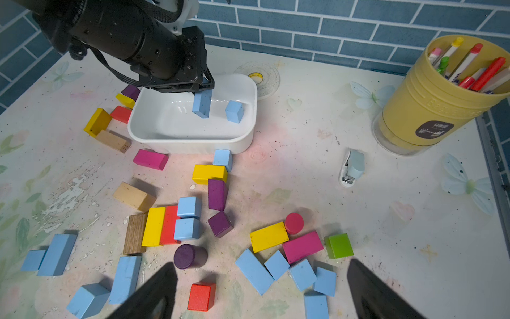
Query: Which way would a fan aimed from the cube seen at <339, 247> at the blue block seen at <248, 264> push the air, right or left as seen by the camera?
1. right
2. left
Result: 2
Query: Sweeping your eyes across the image from right to left, which do you reach first, the blue block seen at <248, 264> or the cube seen at <339, 247>?
1. the blue block
2. the cube
Result: 2
